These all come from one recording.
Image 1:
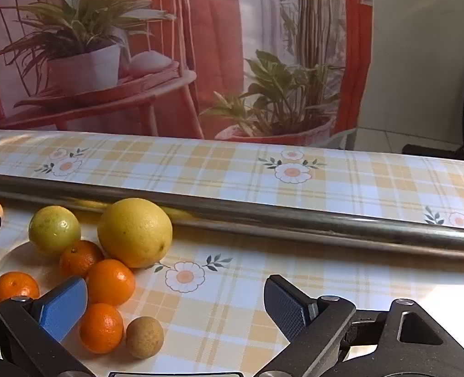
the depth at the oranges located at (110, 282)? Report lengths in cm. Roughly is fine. 22
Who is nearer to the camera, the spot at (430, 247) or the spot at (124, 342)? spot at (124, 342)
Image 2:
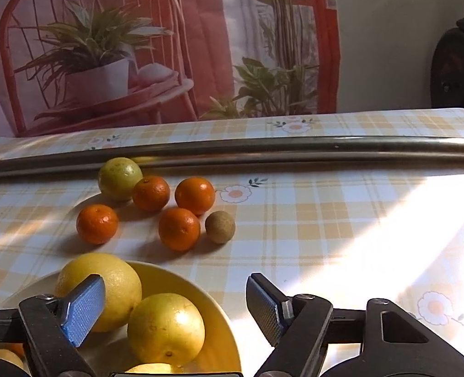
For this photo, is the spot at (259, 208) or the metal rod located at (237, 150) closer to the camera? spot at (259, 208)
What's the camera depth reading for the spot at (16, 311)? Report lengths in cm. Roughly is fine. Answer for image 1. 7
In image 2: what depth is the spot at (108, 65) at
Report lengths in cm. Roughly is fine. 67
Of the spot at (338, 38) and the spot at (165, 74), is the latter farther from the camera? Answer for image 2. No
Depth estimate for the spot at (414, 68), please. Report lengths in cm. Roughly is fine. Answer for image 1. 110
